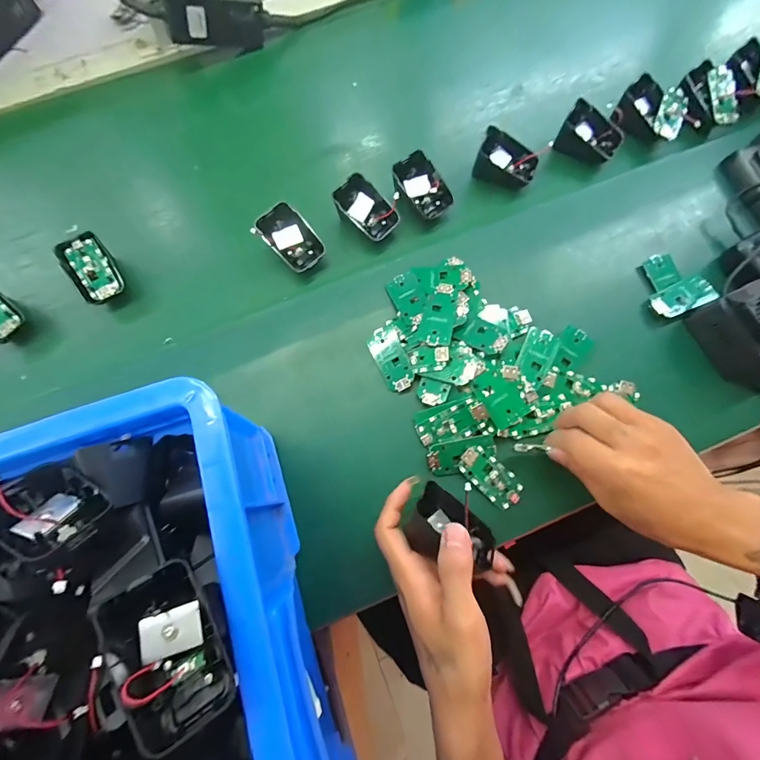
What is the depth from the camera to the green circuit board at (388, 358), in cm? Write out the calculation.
Edge pixels: (379, 328), (402, 392)
Actual size across the view ~ 6.7 cm
Size in pixels = sqrt((402 - 379)**2 + (392 - 328)**2) = 68 px
Focal length ~ 380 px
Depth = focal length * actual size / size in pixels = 380 * 6.7 / 68 = 37.4 cm
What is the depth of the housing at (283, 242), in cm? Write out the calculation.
Edge pixels: (264, 213), (318, 263)
Actual size across the view ~ 7.6 cm
Size in pixels = sqrt((318 - 264)**2 + (263 - 213)**2) = 74 px
Depth = focal length * actual size / size in pixels = 380 * 7.6 / 74 = 39.0 cm
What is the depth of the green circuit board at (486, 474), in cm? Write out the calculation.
Edge pixels: (464, 451), (517, 503)
Actual size across the view ~ 6.8 cm
Size in pixels = sqrt((517 - 464)**2 + (503 - 451)**2) = 74 px
Depth = focal length * actual size / size in pixels = 380 * 6.8 / 74 = 34.9 cm
